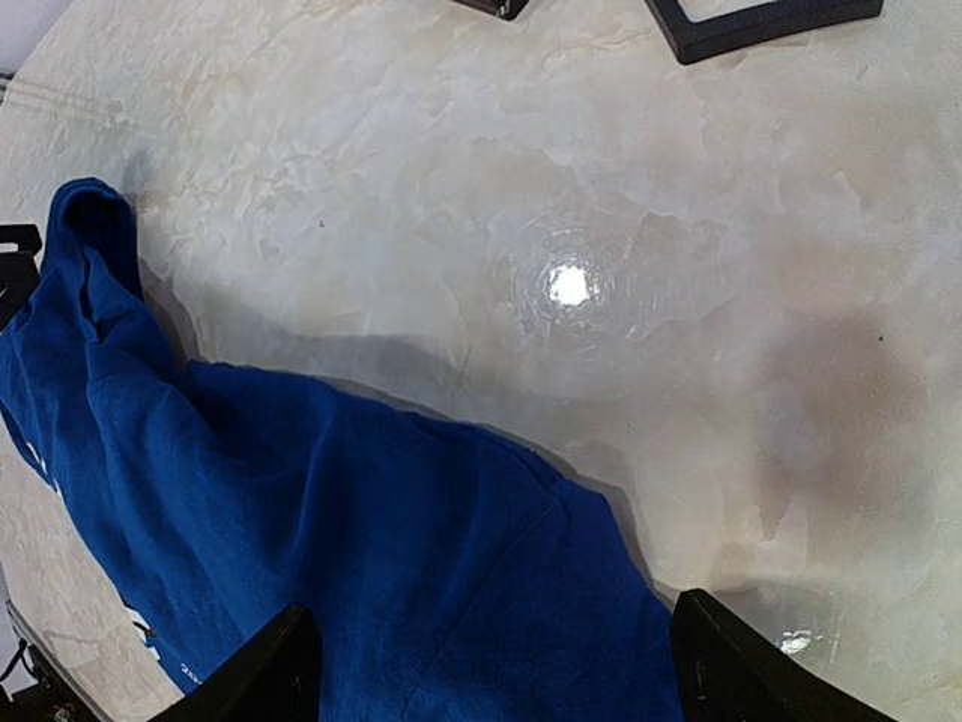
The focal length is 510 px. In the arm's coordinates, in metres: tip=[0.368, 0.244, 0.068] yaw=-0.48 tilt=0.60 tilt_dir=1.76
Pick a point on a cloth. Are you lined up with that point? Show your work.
Cloth: at (472, 587)
Going straight down, the gripper lands at: (512, 601)
Offset right in the image ~ -0.009 m
Offset up in the image ~ 0.003 m
Image right, in the arm's axes = (cos(yaw), sin(yaw)) = (cos(-0.48), sin(-0.48)) = (0.887, -0.462)
Image up, in the arm's axes = (-sin(yaw), cos(yaw)) = (0.462, 0.887)
Move = offset right * image right + offset up * image up = -0.009 * (0.887, -0.462) + 0.003 * (0.462, 0.887) = (-0.007, 0.007) m
Target = tip + move = (0.368, 0.244) + (-0.007, 0.007) = (0.361, 0.251) m
Length of the move = sqrt((-0.007)**2 + 0.007**2) = 0.010 m
Lined up (within 0.02 m)? 0.010 < 0.02, so yes
